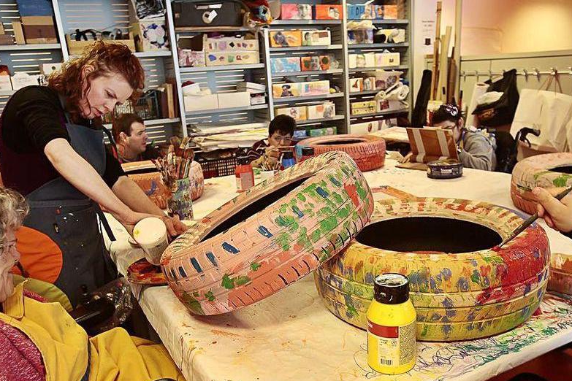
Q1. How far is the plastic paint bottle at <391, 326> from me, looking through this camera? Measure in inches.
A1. The depth is 40.1 inches.

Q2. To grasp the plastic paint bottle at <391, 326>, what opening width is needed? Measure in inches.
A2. I'd say 3.4 inches.

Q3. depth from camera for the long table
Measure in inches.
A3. Estimated at 43.9 inches.

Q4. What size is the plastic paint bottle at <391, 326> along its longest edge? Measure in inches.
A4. Approximately 7.1 inches.

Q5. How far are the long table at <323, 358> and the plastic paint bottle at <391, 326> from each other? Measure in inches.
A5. It's about 6.7 inches.

